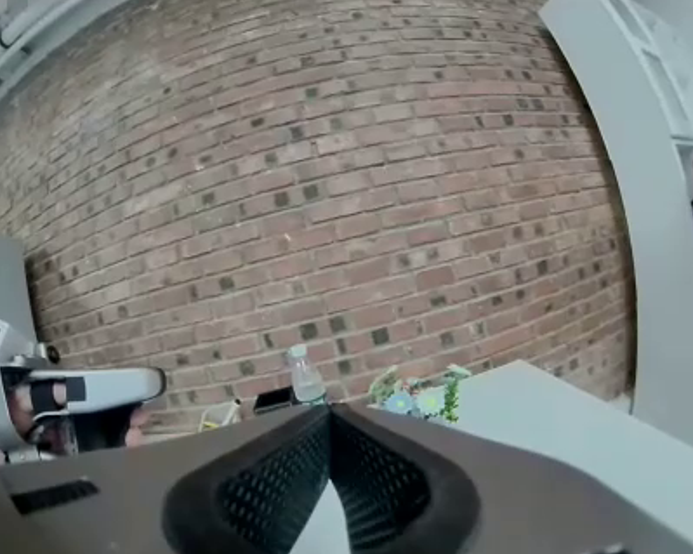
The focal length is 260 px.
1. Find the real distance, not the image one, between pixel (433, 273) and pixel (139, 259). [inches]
33.1 in
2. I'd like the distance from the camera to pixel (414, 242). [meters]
The camera is 0.679 m from pixel (414, 242).
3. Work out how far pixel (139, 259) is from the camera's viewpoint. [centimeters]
64.8 cm from the camera.
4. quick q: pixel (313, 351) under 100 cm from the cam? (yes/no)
Yes.
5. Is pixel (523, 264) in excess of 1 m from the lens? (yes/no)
No.
